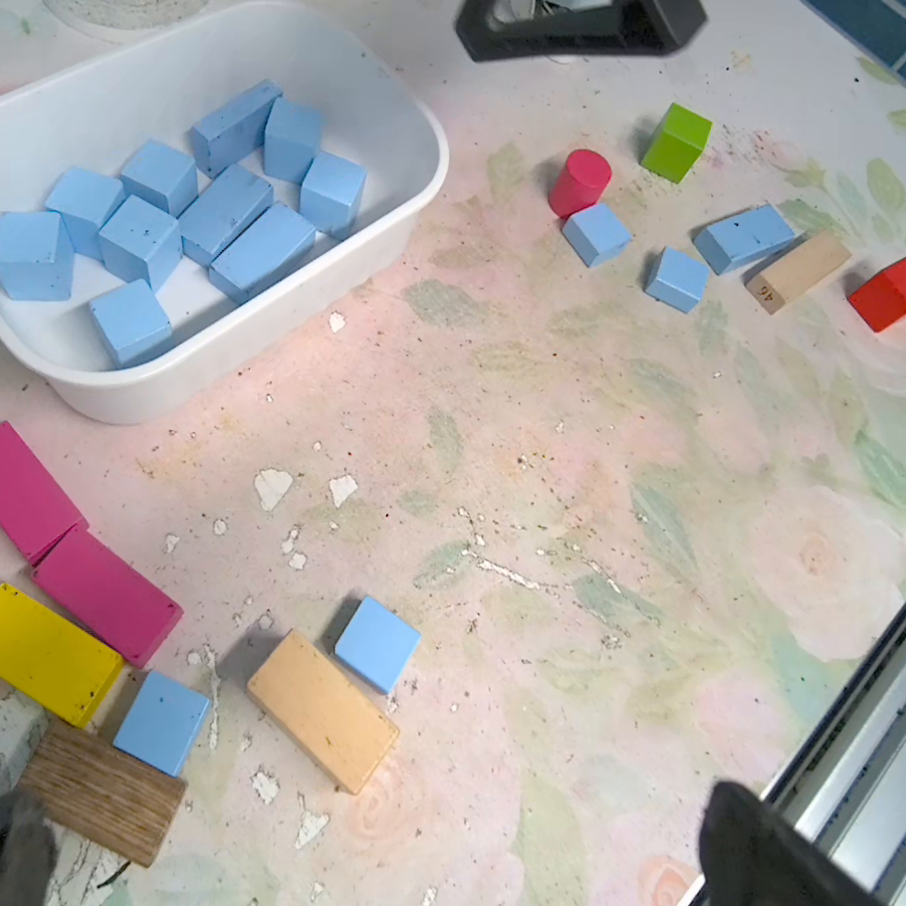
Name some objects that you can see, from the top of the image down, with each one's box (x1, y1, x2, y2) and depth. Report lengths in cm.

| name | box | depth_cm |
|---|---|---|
| blue block | [188, 81, 283, 177] | 37.7 |
| blue block | [178, 165, 275, 266] | 37.1 |
| blue block | [99, 195, 180, 290] | 33.5 |
| blue block | [208, 203, 316, 303] | 36.1 |
| blue block | [90, 281, 172, 367] | 32.0 |
| pink block | [35, 531, 183, 668] | 28.6 |
| blue block | [336, 597, 420, 695] | 29.6 |
| blue block | [113, 671, 209, 778] | 26.7 |

